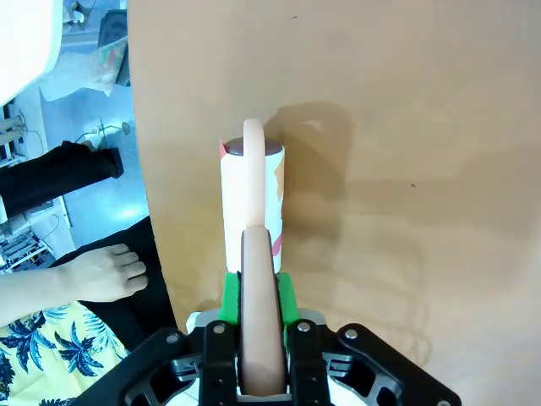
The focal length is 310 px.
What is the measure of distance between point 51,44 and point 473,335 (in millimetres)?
498

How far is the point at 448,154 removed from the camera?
0.551 ft

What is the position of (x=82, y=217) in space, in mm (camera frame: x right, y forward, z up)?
(-1542, 2178, -69)

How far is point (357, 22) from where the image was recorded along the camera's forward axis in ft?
0.54

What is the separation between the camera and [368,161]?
0.654 ft

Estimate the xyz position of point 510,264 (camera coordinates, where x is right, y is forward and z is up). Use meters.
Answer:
(0.169, 0.166, -0.039)

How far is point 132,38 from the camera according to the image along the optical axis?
265 millimetres

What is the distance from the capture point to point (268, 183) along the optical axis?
176mm

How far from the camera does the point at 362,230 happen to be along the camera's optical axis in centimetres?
22.2

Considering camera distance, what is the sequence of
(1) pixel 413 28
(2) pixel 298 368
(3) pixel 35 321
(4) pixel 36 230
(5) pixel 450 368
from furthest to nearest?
1. (4) pixel 36 230
2. (3) pixel 35 321
3. (5) pixel 450 368
4. (1) pixel 413 28
5. (2) pixel 298 368

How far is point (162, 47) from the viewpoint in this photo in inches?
9.88

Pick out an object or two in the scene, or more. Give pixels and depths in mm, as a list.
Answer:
- white roll (234,204): 181 mm
- table (406,168): 187 mm

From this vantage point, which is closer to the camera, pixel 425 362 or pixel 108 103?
pixel 425 362

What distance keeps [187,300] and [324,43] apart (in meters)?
0.34

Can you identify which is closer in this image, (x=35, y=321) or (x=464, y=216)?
(x=464, y=216)

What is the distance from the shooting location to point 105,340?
1.428 feet

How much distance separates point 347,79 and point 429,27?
65mm

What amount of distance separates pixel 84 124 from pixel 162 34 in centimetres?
179.7
